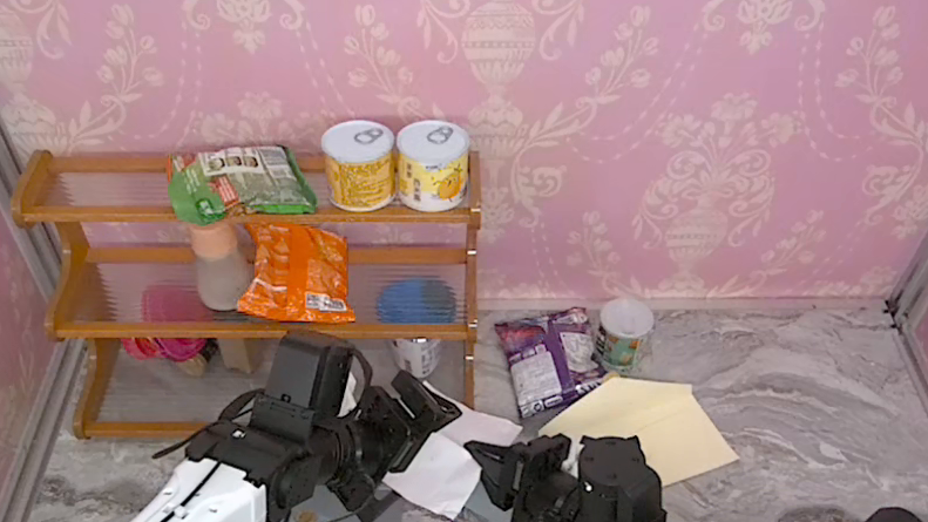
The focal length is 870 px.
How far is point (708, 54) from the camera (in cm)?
96.1
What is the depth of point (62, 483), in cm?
105.1
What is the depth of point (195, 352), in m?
1.096
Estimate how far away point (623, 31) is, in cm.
94.6
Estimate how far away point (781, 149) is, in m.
1.062
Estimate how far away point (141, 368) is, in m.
1.147
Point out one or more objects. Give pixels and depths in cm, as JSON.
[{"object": "orange snack bag", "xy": [299, 273], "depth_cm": 100.4}, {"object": "green instant noodle cup", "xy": [624, 324], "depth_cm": 111.6}, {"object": "beige bottle on shelf", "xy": [221, 270], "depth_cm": 97.8}, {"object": "blue lid cup", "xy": [411, 302], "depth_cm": 108.0}, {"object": "pink item on shelf", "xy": [163, 302], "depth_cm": 104.9}, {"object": "purple snack bag", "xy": [553, 358], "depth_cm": 111.7}]
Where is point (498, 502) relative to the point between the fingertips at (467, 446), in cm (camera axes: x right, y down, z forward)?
2.8, 5.0, -6.1
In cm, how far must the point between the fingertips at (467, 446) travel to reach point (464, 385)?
21.4
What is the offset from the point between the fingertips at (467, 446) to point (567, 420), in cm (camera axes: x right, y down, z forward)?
12.9, -2.0, 17.8
